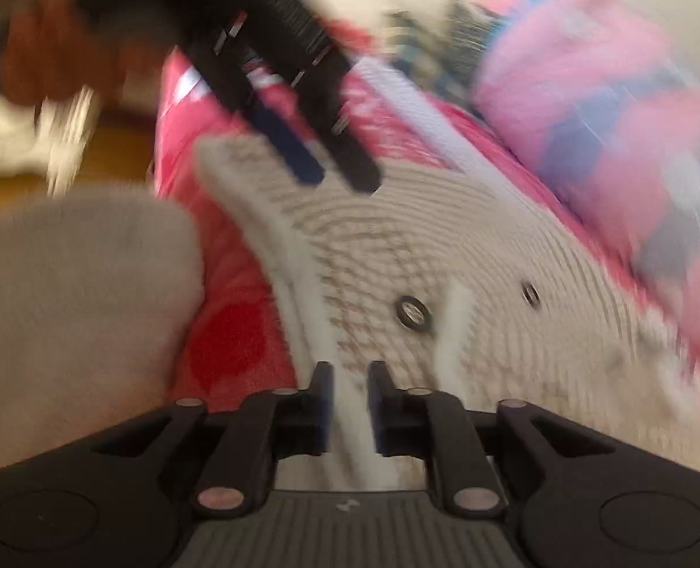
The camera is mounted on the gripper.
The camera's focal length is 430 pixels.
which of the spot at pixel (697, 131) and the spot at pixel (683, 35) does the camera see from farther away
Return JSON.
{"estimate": "spot at pixel (683, 35)"}
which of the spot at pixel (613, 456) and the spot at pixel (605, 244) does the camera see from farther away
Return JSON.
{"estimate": "spot at pixel (605, 244)"}
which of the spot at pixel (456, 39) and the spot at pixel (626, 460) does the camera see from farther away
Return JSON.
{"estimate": "spot at pixel (456, 39)"}
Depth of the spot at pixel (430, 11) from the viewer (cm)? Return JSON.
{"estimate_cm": 82.8}
